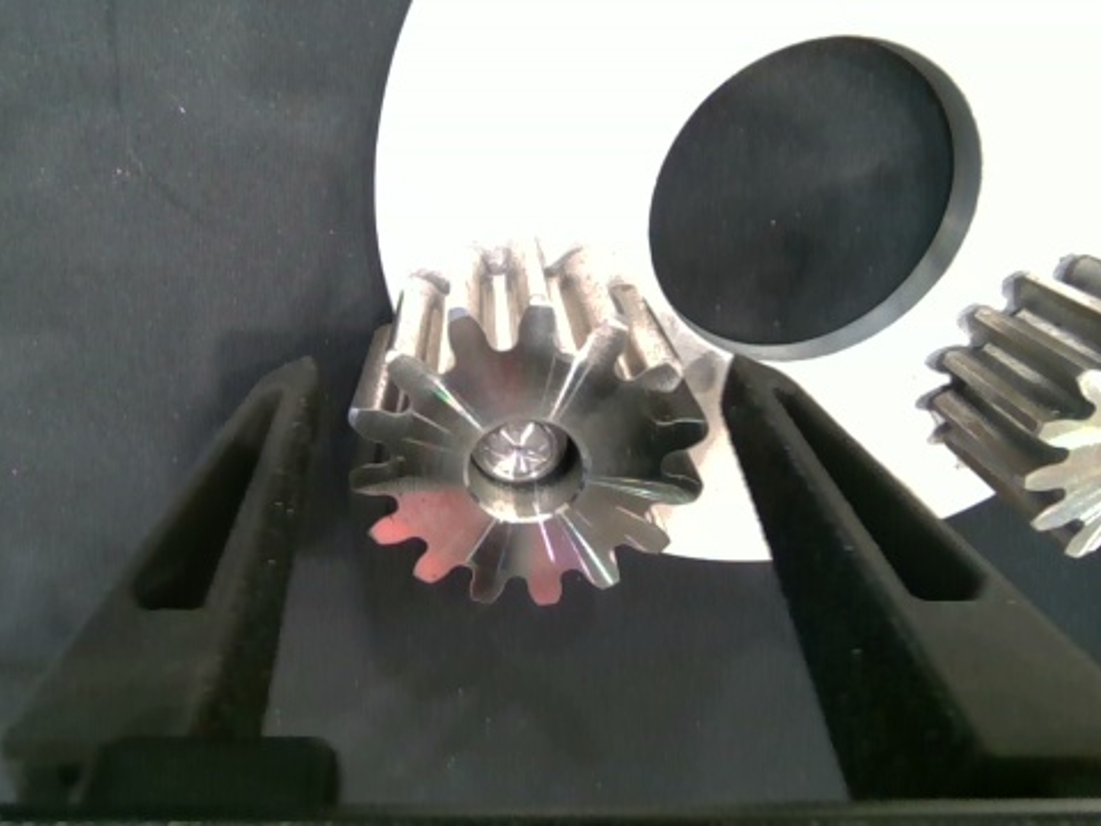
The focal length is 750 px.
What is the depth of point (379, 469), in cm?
10.6
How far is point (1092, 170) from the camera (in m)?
0.11
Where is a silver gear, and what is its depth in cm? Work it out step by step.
Location: (526, 411)
Opposite edges: (352, 424), (703, 424)
Size in the image = 703 − 352 = 351 px
True size ≈ 4.8 cm
Depth = focal length × true size / size in the image = 750 × 4.8 / 351 = 10.3 cm
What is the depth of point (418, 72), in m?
0.11
